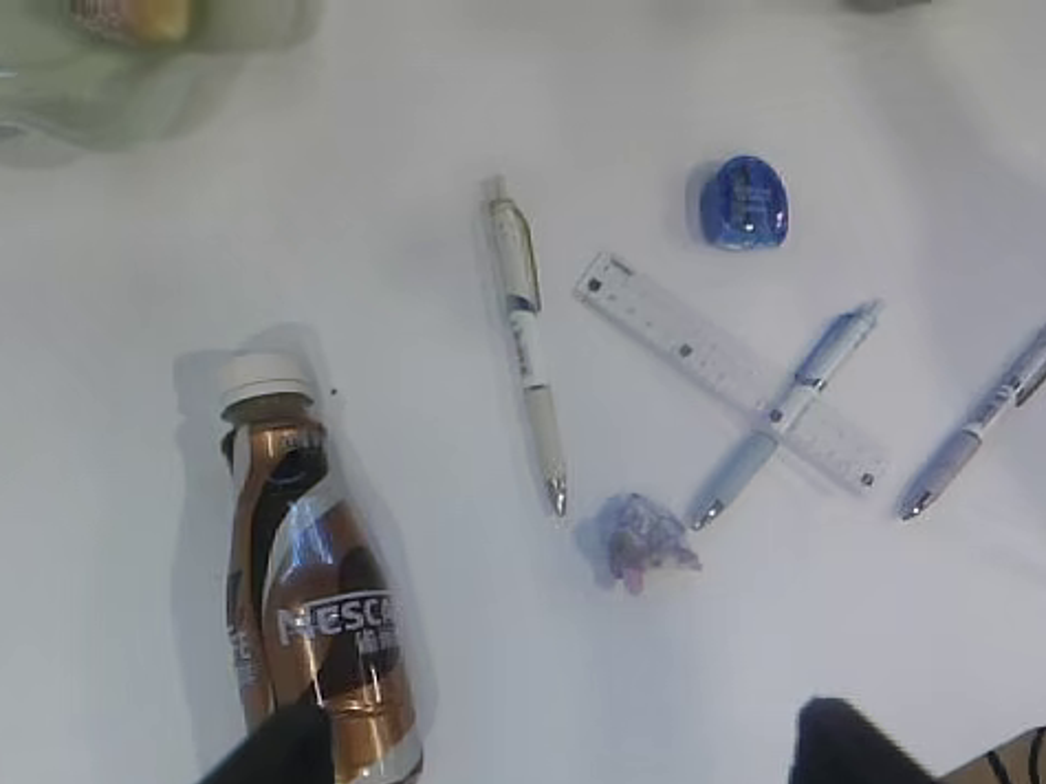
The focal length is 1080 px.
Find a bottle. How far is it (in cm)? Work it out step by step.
Location: (311, 617)
Edges: (227, 592), (378, 562)
Span in the image = √((378 − 227)² + (592 − 562)²) = 154 px
True span ≈ 5.3 cm
Distance from the camera = focal length × true span ÷ span in the image = 1080 × 5.3 ÷ 154 = 37.2 cm
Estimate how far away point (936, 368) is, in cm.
52.7
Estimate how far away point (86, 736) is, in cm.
39.2
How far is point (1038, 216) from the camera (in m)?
0.561
